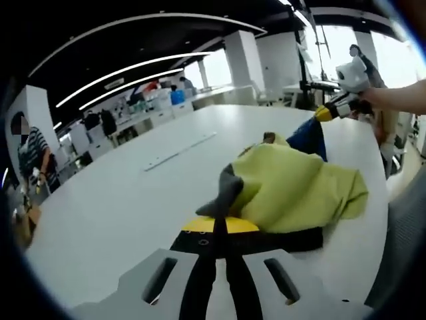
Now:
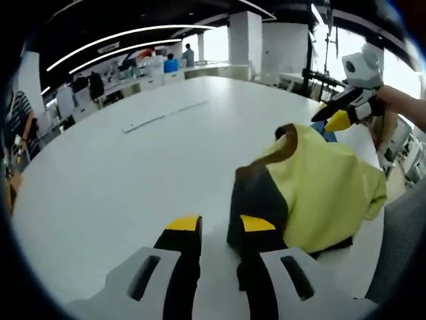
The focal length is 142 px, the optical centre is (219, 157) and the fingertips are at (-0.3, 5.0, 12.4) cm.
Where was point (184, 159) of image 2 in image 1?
[200, 191]
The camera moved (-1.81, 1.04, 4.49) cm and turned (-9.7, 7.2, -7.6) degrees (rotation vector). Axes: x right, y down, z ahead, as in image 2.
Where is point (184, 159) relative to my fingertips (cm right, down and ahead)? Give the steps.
Match in image 1: (200, 191)
Lens distortion: small
With the camera's turn undone = (200, 191) rotated by (9.7, -7.2, 7.6) degrees = (179, 163)
Parallax in x = 179 - 184 = -5 px, too small to triangulate
Estimated depth ≈ 22.5 cm
Right of the camera = (x - centre x) * depth / focal length = (184 - 219) * 22.5 / 142 = -5.5 cm
Down from the camera = (y - centre y) * depth / focal length = (159 - 157) * 22.5 / 142 = 0.3 cm
From the fingertips = (right, down, depth) - fingertips = (-5.5, 0.3, 22.5) - (-0.3, 5.0, 12.4) = (-5.2, -4.7, 10.1) cm
If I closed now, would that point be between the fingertips? no
